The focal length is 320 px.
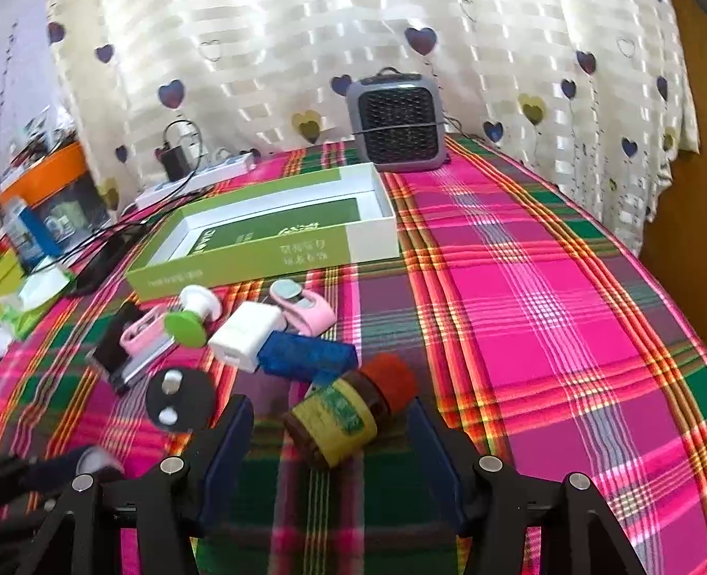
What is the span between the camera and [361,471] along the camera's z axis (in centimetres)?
12.4

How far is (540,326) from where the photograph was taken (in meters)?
0.173

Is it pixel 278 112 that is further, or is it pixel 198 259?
pixel 278 112

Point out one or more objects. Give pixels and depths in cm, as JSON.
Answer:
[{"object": "brown jar", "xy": [338, 421], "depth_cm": 11.6}, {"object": "black oval remote", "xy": [179, 399], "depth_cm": 14.9}, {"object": "white charger", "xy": [244, 342], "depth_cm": 17.3}]

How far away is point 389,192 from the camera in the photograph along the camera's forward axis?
35.3cm

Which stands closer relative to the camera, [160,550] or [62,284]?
[160,550]

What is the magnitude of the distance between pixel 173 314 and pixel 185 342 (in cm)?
2.6

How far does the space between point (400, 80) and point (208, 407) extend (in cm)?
39.2

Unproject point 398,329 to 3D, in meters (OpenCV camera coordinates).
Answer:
(0.027, 0.024, 0.190)

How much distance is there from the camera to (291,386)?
0.167 metres

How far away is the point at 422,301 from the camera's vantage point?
205 millimetres

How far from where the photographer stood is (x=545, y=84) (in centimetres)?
49.8

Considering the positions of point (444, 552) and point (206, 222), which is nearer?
point (444, 552)

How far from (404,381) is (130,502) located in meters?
0.114

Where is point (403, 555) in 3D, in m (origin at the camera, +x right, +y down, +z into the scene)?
(0.022, 0.101, 0.091)

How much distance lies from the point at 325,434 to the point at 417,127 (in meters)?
0.366

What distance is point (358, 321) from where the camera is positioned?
0.201 m

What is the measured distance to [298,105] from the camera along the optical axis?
568 mm
